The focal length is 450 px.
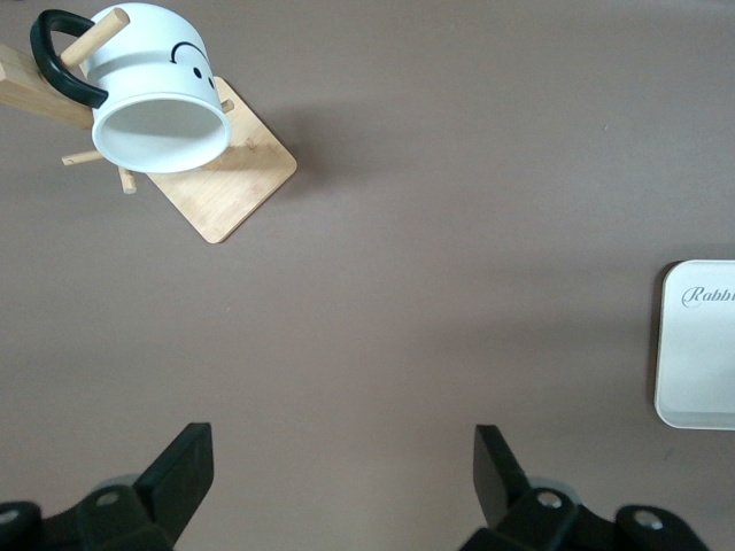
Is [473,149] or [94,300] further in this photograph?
[94,300]

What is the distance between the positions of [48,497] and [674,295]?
3.038 feet

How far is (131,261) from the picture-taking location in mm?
611

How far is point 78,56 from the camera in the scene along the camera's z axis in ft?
0.877

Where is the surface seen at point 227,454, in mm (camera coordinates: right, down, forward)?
(-204, 248, 632)

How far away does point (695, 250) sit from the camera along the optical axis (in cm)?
56.3

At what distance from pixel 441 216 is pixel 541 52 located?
0.236 meters

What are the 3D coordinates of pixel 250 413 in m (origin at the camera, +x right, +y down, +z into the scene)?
(-0.169, 0.187, 0.623)

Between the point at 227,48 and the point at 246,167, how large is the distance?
155 millimetres

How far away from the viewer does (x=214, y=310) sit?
61.1 cm

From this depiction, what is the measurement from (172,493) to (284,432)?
0.529 metres

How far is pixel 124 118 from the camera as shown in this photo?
1.056 feet

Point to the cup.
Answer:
(155, 103)

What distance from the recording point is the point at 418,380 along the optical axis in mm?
603

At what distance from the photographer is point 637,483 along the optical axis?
0.599 m

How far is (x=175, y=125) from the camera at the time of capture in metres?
0.354

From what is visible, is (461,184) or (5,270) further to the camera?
(5,270)

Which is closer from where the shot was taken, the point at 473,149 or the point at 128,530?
the point at 128,530
